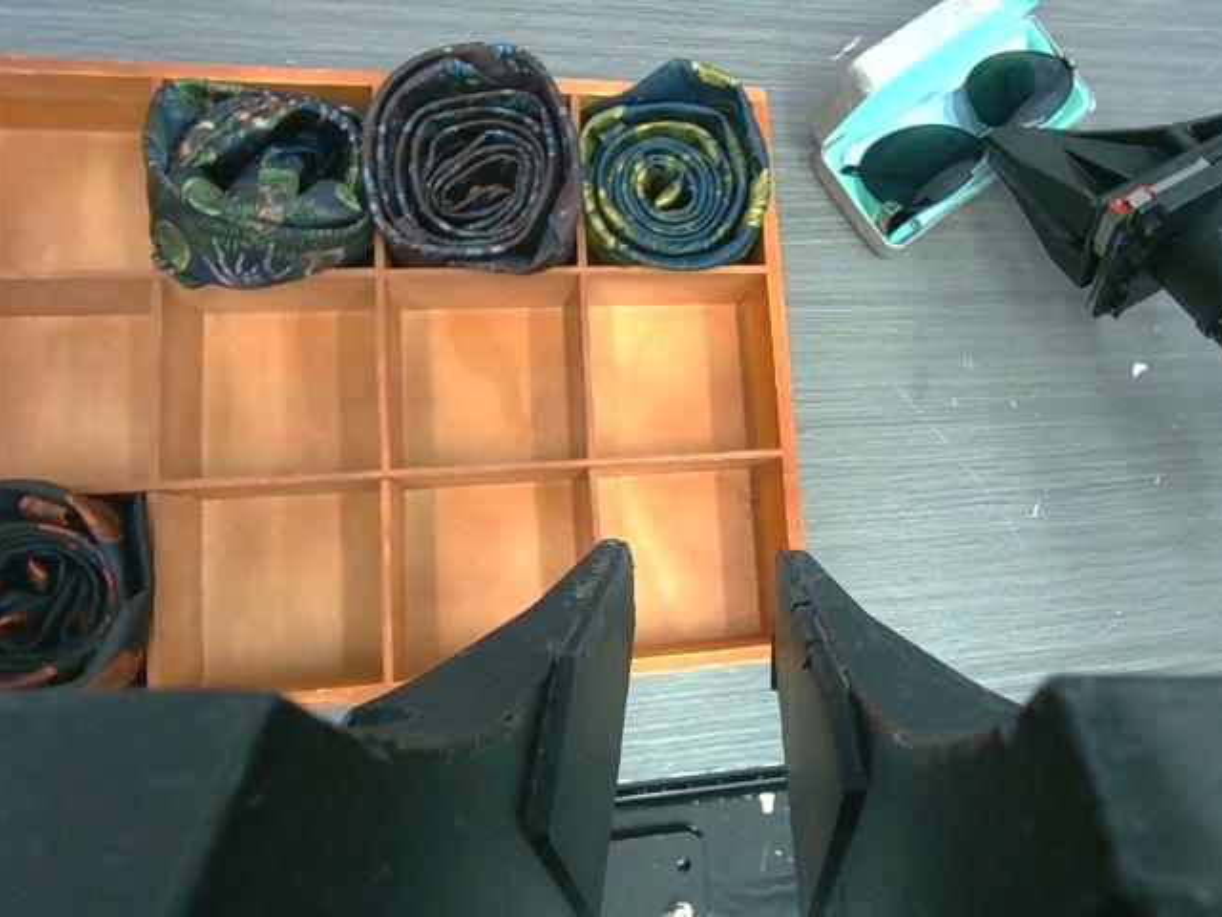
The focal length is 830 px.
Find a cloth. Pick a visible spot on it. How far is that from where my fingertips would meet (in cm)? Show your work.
Where the fingertips would meet: at (700, 563), depth ~ 14.9 cm
Cloth: at (260, 220), depth ~ 29.7 cm
Ahead = object depth - fingertip depth = 29.7 - 14.9 = 14.8 cm
Right of the fingertips ~ -16.2 cm
Down from the fingertips ~ -10.6 cm
Total distance = sqrt(ahead**2 + right**2 + down**2) = sqrt(14.8**2 + (-16.2)**2 + (-10.6)**2) = 24.4 cm
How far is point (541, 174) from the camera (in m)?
0.360
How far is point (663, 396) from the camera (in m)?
0.400
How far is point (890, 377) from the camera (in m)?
0.430
